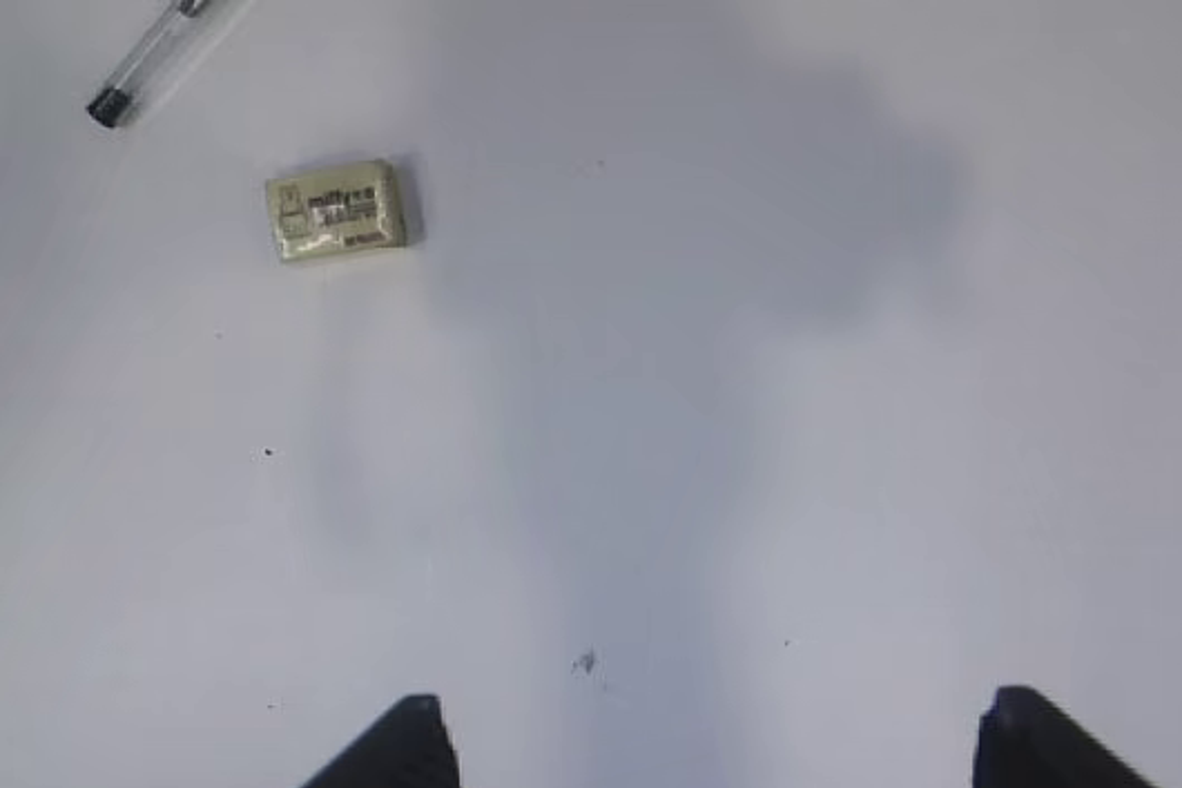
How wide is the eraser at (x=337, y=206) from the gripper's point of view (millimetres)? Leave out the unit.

23

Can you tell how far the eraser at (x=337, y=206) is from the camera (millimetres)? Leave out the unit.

288

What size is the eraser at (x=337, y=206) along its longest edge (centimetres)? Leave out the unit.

3.4

